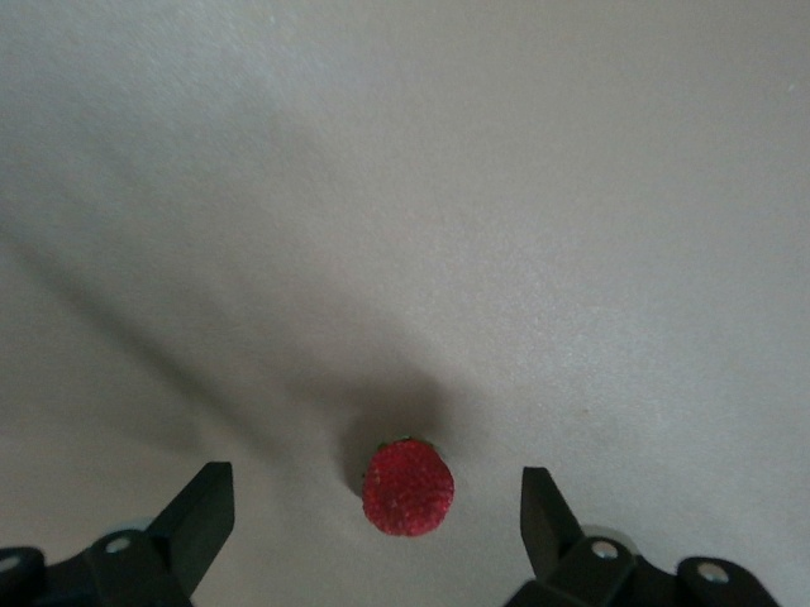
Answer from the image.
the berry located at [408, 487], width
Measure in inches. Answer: 1.1 in.
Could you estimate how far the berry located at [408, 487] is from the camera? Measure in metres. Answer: 0.153 m.
